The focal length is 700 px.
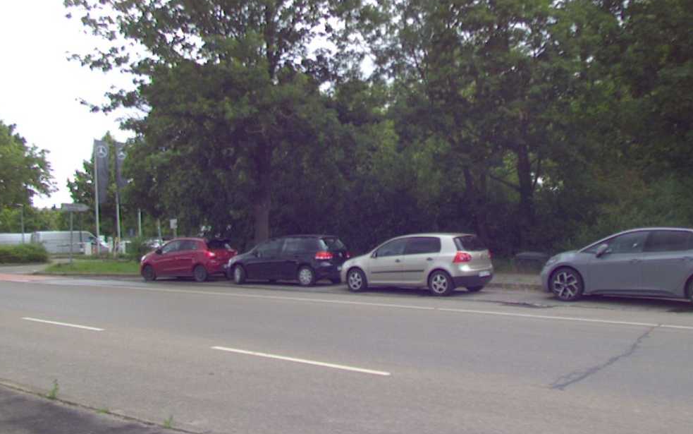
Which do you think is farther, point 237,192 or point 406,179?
point 406,179

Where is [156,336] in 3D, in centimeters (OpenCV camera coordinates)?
(-300, 185, 1110)

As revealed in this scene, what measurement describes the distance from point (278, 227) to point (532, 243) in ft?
42.5

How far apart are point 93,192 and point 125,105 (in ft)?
135

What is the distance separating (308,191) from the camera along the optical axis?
112ft

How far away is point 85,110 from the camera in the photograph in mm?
21376

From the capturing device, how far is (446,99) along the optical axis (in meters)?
26.3

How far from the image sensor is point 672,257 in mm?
13498

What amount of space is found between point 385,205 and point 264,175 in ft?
23.0

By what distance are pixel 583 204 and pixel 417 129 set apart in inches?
259

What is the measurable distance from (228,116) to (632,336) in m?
13.4

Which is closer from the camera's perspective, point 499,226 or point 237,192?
point 237,192

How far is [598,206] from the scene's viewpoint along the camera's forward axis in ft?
83.4

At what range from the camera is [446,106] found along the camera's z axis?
2655cm

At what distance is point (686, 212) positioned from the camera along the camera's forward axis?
24.3 metres

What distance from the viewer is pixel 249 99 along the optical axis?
22.4 m

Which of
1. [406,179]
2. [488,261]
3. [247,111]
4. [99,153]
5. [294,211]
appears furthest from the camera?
[99,153]

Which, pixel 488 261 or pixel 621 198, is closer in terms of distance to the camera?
pixel 488 261

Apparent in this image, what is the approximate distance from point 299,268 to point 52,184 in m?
39.3

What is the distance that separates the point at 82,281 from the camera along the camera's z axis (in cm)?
2844

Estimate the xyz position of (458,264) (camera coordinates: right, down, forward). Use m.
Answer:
(2.62, 1.08, 16.40)

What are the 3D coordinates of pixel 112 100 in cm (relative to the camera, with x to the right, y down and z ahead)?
(-715, -345, 2150)

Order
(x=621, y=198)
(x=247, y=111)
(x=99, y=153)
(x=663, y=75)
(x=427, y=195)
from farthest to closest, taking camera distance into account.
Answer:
(x=99, y=153) → (x=427, y=195) → (x=663, y=75) → (x=621, y=198) → (x=247, y=111)
